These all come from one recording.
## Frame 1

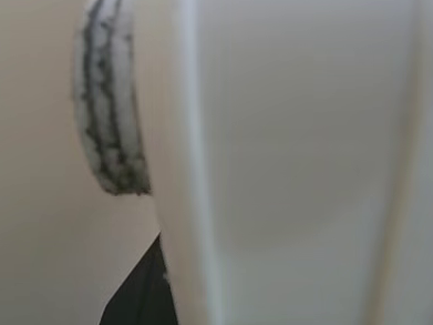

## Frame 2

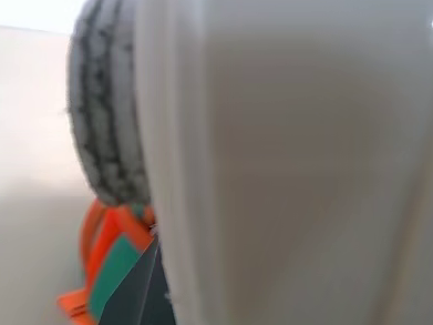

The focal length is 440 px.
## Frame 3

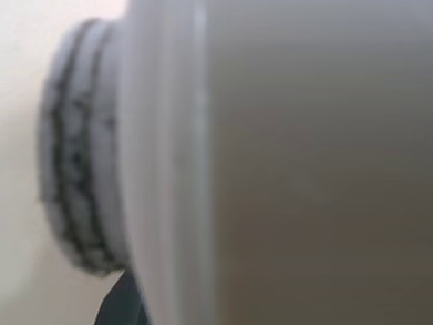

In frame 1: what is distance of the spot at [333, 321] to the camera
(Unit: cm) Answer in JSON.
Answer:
{"answer_cm": 5.6}
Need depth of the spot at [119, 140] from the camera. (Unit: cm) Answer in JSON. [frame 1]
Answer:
{"answer_cm": 5.9}
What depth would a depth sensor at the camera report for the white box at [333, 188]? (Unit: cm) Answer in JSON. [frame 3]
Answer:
{"answer_cm": 5.2}
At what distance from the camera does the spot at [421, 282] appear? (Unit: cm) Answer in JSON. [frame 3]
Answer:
{"answer_cm": 5.2}
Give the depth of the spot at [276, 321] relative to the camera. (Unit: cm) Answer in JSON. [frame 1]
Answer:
{"answer_cm": 5.6}
